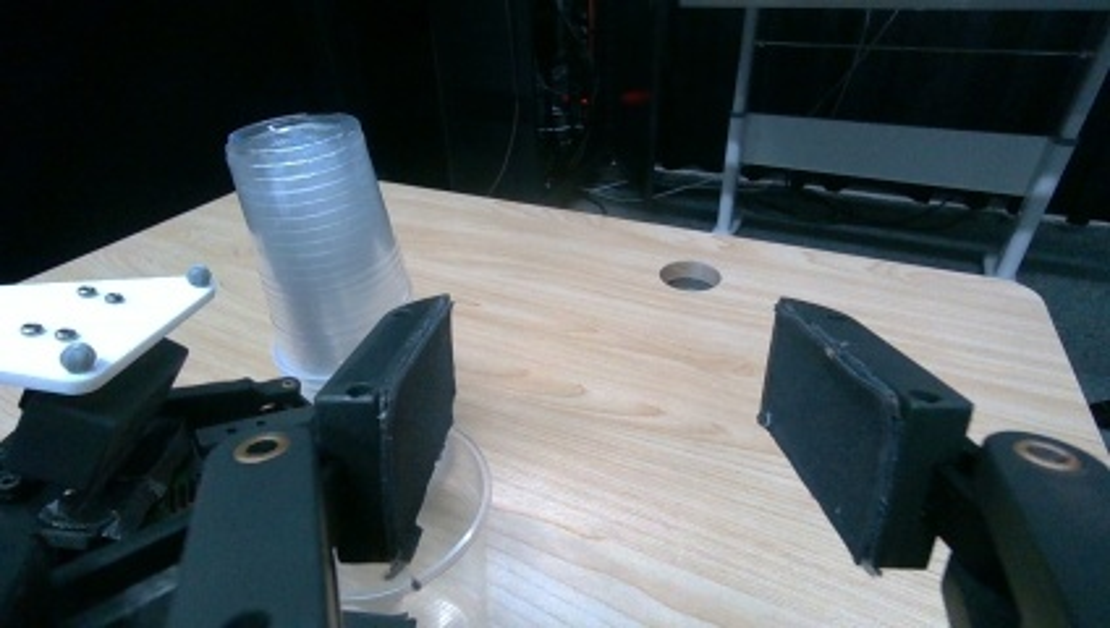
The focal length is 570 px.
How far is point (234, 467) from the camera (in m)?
0.066
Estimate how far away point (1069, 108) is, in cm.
128.3
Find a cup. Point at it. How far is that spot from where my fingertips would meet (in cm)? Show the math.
Where the fingertips would meet: at (599, 346), depth ≈ 11.2 cm
Cup: at (333, 276), depth ≈ 21.7 cm
Ahead = object depth - fingertip depth = 21.7 - 11.2 = 10.5 cm
Right of the fingertips ≈ -9.3 cm
Down from the fingertips ≈ -2.1 cm
Straight-line distance = √(ahead² + right² + down²) = √(10.5² + (-9.3)² + (-2.1)²) = 14.2 cm
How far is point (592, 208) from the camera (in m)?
2.044
